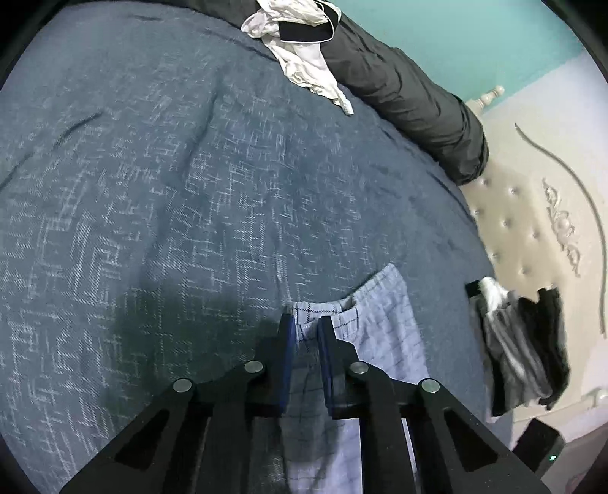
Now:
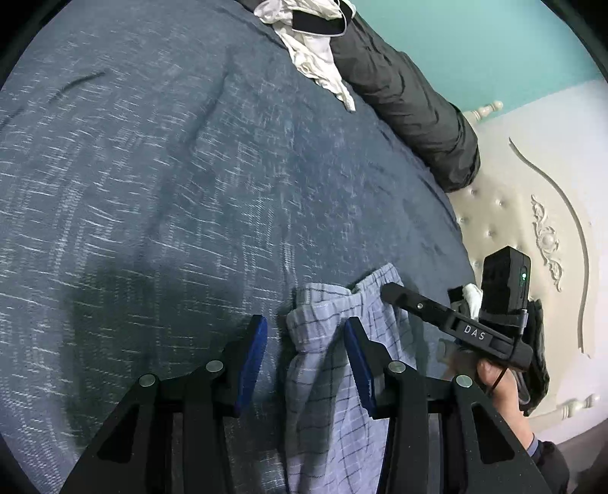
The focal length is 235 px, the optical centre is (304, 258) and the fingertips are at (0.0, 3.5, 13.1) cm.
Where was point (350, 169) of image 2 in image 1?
[348, 174]
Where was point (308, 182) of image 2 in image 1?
[302, 193]
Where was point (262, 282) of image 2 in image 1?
[255, 291]
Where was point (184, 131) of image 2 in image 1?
[176, 161]
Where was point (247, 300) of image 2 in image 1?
[241, 309]
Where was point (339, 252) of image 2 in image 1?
[337, 257]
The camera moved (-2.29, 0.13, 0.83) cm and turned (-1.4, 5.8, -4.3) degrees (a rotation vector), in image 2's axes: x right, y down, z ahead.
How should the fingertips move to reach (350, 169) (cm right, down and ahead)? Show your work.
In image 1: (348, 174)
Lens distortion: small
Without the rotation = (348, 174) rotated by (1.4, -5.8, 4.3) degrees = (330, 171)
Shift in x = 330 − 350 = -20 px
Pixels from centre = 330 − 304 = 26 px
Depth = (focal length × move right − pixels from centre × move ahead) ÷ shift = (235 × (-2.29) − 26 × 0.83) ÷ (-20) = (-538.15 − 21.58) ÷ (-20) = -559.73 ÷ (-20) = 28.0 cm
Right of the camera ≈ 5.8 cm
Down from the camera ≈ -11.3 cm
From the fingertips = (right, down, depth) − fingertips = (5.8, -11.3, 28.0) − (0.0, 3.5, 13.1) = (5.8, -14.8, 14.9) cm
Would closing now pinch that exact spot? no
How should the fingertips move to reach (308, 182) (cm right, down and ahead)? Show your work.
In image 1: (302, 193)
Lens distortion: small
Without the rotation = (302, 193) rotated by (1.4, -5.8, 4.3) degrees = (283, 186)
Shift in x = 283 − 308 = -25 px
Pixels from centre = 283 − 304 = -21 px
Depth = (focal length × move right − pixels from centre × move ahead) ÷ shift = (235 × (-2.29) − (-21) × 0.83) ÷ (-25) = (-538.15 − (-17.43)) ÷ (-25) = -520.72 ÷ (-25) = 20.8 cm
Right of the camera ≈ 0.4 cm
Down from the camera ≈ -7.0 cm
From the fingertips = (right, down, depth) − fingertips = (0.4, -7.0, 20.8) − (0.0, 3.5, 13.1) = (0.4, -10.5, 7.7) cm
Would closing now pinch that exact spot? no
